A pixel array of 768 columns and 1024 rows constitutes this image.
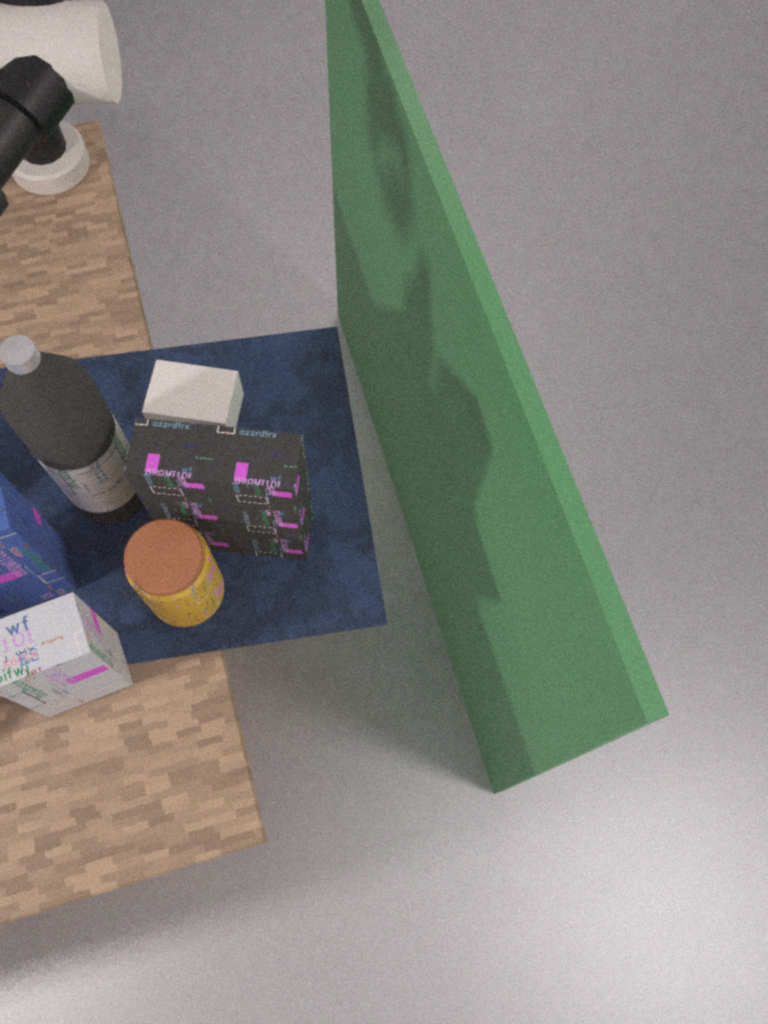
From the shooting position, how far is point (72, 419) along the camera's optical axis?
81.3 centimetres

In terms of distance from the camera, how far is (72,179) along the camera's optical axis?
3.920ft

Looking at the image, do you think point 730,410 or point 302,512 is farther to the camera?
point 730,410

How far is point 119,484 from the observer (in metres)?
0.96

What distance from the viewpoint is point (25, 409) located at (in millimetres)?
793

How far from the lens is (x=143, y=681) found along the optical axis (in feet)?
3.17

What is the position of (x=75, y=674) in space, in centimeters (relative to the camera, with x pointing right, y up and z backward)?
(-29.9, -15.7, -85.0)

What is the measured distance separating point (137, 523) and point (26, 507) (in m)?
0.16

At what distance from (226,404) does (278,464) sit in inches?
8.99

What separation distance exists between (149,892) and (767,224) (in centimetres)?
189.5

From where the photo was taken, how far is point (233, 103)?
2.10 m

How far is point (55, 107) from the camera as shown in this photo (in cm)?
76.2

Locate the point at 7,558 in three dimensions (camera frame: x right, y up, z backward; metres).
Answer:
(-0.371, -0.046, -0.864)

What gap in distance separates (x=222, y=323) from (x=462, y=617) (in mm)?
884

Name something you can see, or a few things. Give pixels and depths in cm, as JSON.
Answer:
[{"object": "bottle", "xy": [68, 429], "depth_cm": 81.6}]

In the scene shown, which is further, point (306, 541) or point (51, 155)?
point (51, 155)

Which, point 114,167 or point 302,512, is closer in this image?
point 302,512

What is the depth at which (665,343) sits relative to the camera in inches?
74.35
